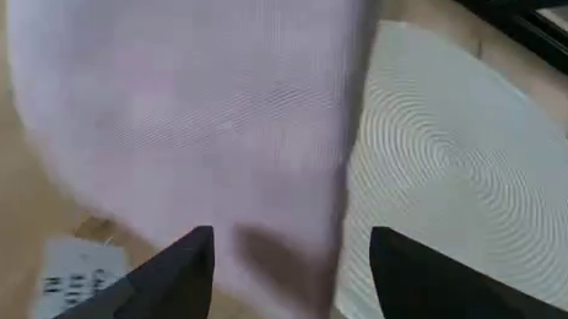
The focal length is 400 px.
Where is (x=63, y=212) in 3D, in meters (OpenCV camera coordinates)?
(-0.116, 0.028, 0.199)

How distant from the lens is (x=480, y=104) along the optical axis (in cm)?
41.9

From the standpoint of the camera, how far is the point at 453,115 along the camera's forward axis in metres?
0.387

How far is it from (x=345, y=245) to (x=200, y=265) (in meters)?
0.179

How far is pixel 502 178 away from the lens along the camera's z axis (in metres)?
0.361

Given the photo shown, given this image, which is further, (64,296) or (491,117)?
(491,117)

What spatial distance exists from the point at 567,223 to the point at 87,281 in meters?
0.384

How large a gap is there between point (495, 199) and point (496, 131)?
89 mm

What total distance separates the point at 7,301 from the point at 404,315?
0.572 ft

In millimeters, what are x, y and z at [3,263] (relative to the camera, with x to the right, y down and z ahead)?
(-133, 49, 176)

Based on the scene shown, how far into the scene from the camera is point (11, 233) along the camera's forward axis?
18.4 cm

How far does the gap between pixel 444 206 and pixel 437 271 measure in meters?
0.250

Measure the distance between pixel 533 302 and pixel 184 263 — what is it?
6.3 centimetres

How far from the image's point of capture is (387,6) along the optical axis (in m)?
0.469

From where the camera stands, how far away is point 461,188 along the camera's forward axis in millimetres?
332

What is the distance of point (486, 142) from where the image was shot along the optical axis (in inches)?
15.07

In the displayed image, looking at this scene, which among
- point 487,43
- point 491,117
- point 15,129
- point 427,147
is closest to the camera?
point 15,129

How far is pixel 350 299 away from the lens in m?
0.234

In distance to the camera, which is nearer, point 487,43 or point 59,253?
point 59,253

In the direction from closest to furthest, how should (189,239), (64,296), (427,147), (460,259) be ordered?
(189,239) < (64,296) < (460,259) < (427,147)

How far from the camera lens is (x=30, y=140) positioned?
0.702ft

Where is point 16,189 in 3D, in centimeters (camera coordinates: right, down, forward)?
(-14.0, 1.6, 19.7)

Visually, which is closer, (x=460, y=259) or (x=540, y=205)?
(x=460, y=259)
